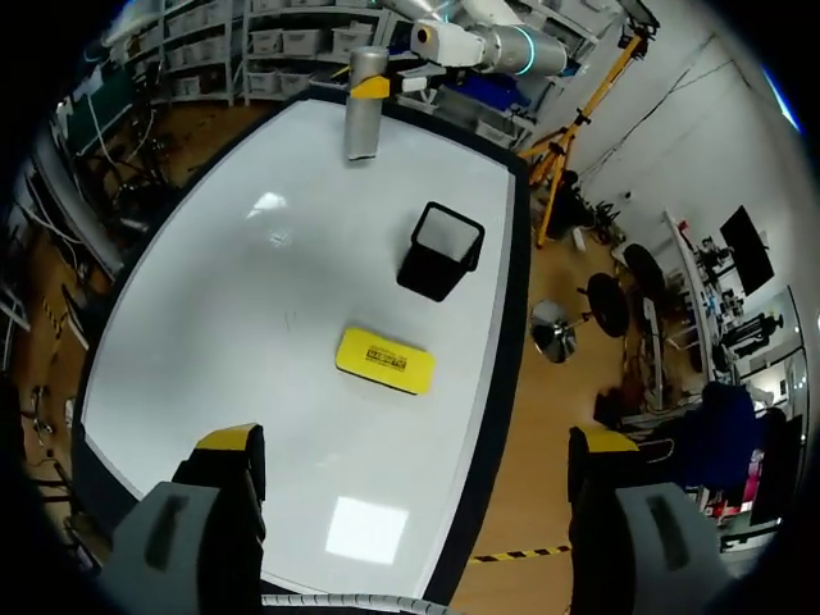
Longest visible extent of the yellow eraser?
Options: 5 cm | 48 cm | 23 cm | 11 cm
11 cm
